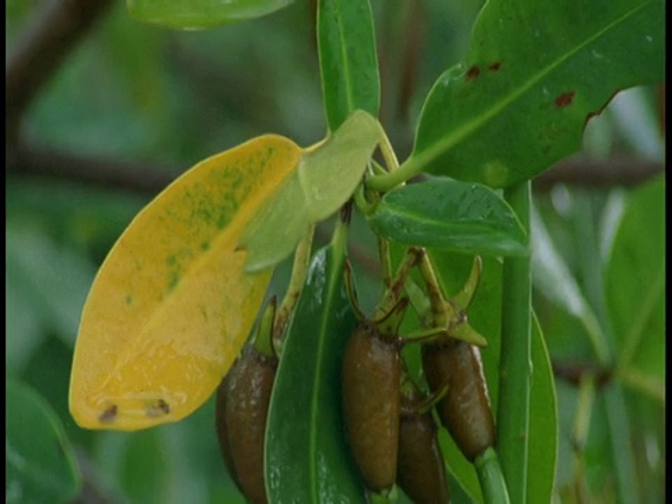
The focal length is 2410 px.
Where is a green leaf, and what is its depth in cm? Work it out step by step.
Pixel: (641, 291)
Edges: (641, 188), (641, 389)
Size in pixels = 389 - 188 = 201 px
True size: about 6.6 cm
Depth = focal length * true size / size in pixels = 2410 * 6.6 / 201 = 79.1 cm
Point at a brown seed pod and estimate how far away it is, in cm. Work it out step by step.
Pixel: (373, 403)
Edges: (368, 321), (377, 490)
Size in pixels = sqrt((377 - 368)^2 + (490 - 321)^2) = 169 px
True size: about 3.5 cm
Depth = focal length * true size / size in pixels = 2410 * 3.5 / 169 = 49.9 cm
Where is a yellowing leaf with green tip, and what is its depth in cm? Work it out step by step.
Pixel: (177, 293)
Edges: (101, 427), (263, 136)
Size in pixels = sqrt((263 - 101)^2 + (427 - 136)^2) = 333 px
True size: about 7.0 cm
Depth = focal length * true size / size in pixels = 2410 * 7.0 / 333 = 50.7 cm
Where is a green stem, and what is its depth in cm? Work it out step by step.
Pixel: (294, 286)
Edges: (276, 347), (312, 226)
Size in pixels = sqrt((312 - 276)^2 + (347 - 226)^2) = 126 px
True size: about 2.7 cm
Depth = focal length * true size / size in pixels = 2410 * 2.7 / 126 = 51.6 cm
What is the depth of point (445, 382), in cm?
50.2
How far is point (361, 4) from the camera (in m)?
0.525
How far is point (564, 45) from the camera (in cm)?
50.9
